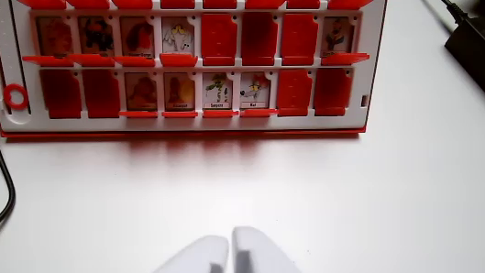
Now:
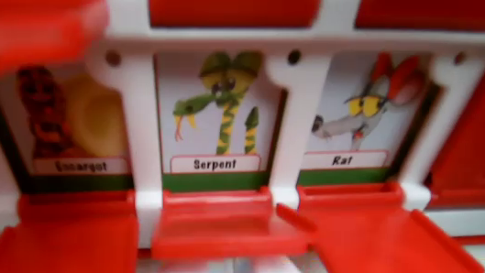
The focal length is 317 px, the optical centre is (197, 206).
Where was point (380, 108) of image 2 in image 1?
[258, 88]
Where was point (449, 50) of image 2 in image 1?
[267, 70]
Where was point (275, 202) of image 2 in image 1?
[234, 113]
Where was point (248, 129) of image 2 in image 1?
[225, 94]
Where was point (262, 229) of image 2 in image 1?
[229, 114]
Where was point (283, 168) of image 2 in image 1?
[235, 103]
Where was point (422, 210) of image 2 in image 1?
[277, 117]
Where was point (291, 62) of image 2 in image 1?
[232, 75]
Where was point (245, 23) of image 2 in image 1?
[221, 65]
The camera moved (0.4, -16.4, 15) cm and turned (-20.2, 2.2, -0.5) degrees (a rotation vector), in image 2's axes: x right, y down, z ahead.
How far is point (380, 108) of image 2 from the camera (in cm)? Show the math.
Match in image 1: (258, 88)
Lens distortion: small
With the camera's turn undone = (258, 88) rotated by (20.2, -2.2, 0.5) degrees = (260, -63)
Parallax in y = -63 − 108 = -171 px
Pixels from centre = -63 − 206 = -269 px
Depth = (focal length × move down − pixels from centre × move ahead) ÷ parallax = (317 × (-16.4) − (-269) × 15) ÷ (-171) = (-5198.8 − (-4035)) ÷ (-171) = -1163.8 ÷ (-171) = 6.8 cm
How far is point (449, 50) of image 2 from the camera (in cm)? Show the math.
Match in image 1: (267, 70)
Lens distortion: small
With the camera's turn undone = (267, 70) rotated by (20.2, -2.2, 0.5) degrees = (273, -91)
Parallax in x = 273 − 449 = -176 px
Pixels from centre = 273 − 197 = 76 px
Depth = (focal length × move right − pixels from centre × move ahead) ÷ parallax = (317 × 0.4 − 76 × 15) ÷ (-176) = (126.8 − 1140) ÷ (-176) = -1013.2 ÷ (-176) = 5.8 cm
